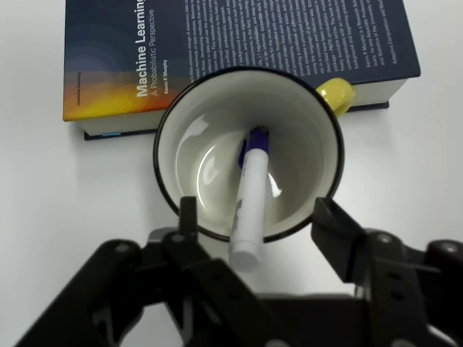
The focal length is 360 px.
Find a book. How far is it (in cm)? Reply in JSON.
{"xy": [144, 45], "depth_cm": 25.5}
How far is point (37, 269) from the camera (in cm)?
27.4
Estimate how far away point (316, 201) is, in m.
0.162
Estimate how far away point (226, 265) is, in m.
0.100
